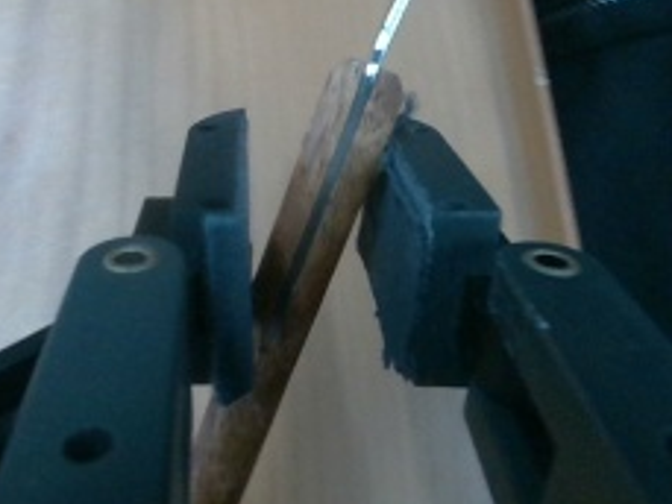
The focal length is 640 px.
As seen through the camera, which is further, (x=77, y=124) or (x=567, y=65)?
(x=567, y=65)

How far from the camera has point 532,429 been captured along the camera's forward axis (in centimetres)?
7.6

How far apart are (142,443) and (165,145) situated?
0.114 meters

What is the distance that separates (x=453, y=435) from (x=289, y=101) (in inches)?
3.59

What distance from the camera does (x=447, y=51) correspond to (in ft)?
0.564

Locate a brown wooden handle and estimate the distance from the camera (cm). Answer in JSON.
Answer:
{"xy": [303, 238], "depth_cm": 8.9}

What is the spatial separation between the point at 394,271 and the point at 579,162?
0.106m

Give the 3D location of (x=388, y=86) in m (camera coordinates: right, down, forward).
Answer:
(0.007, -0.022, 0.086)

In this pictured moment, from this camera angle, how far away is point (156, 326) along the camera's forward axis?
0.064 meters

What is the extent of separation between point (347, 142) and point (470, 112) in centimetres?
9.2

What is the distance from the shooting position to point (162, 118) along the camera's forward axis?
0.508 ft

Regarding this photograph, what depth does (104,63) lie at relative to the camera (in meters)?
0.154

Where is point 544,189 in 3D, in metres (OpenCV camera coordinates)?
(0.051, -0.016, 0.164)

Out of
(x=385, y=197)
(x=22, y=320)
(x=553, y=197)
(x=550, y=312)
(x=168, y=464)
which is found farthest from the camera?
(x=553, y=197)

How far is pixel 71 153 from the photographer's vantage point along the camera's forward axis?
0.490 feet

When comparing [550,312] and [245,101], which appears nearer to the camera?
[550,312]

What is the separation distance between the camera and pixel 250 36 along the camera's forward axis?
0.162m

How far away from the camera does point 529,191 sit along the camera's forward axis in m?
0.168
